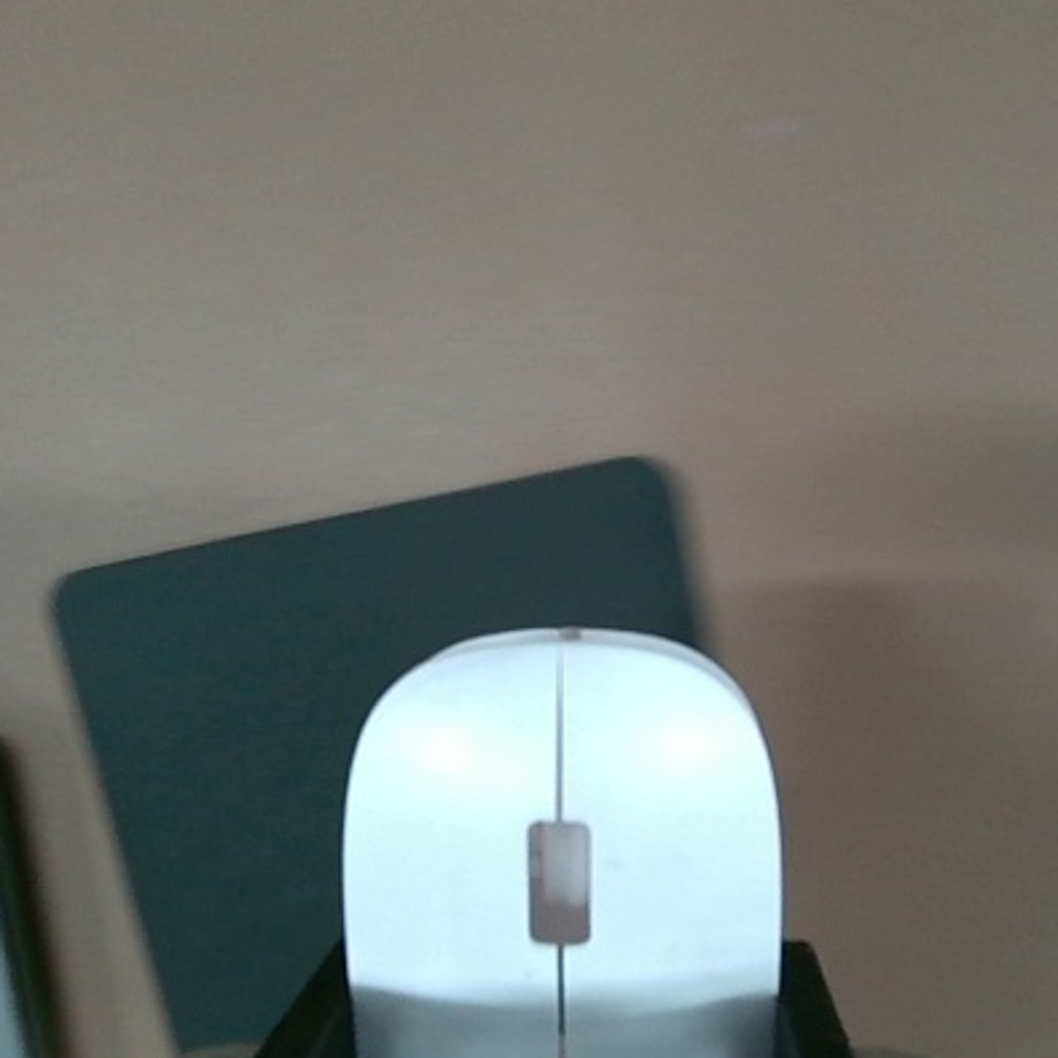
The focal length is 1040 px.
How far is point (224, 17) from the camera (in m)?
0.23
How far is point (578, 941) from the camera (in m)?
0.14
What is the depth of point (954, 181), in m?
0.21
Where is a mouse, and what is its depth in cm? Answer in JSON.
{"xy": [565, 860], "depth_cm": 13.7}
